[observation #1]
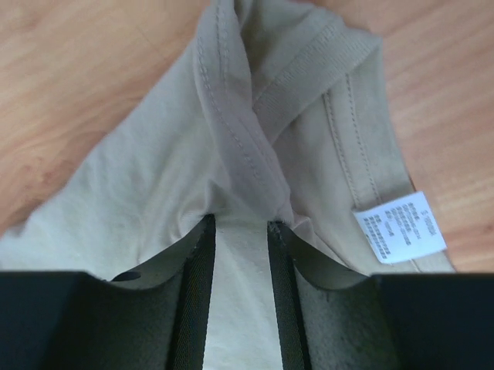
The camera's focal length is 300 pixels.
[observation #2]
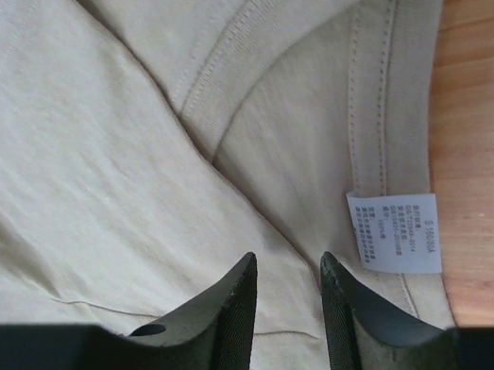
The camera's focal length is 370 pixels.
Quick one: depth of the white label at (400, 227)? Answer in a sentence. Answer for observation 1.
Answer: The estimated depth of the white label at (400, 227) from the camera is 13.1 cm.
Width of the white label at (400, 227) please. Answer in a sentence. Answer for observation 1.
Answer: Width-wise, the white label at (400, 227) comes in at 2.9 cm.
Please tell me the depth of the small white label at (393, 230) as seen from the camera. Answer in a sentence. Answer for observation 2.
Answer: Seen from the camera, the small white label at (393, 230) lies at a depth of 12.9 cm.
